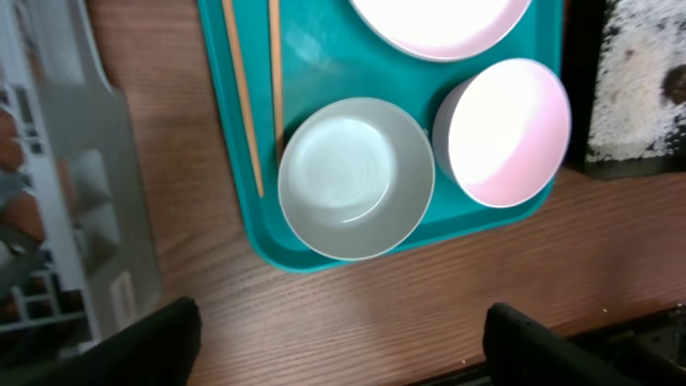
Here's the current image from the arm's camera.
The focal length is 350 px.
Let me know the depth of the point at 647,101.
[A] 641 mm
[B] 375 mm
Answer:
B
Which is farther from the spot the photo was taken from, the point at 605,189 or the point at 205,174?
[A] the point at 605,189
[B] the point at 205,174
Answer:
A
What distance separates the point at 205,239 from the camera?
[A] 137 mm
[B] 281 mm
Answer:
B
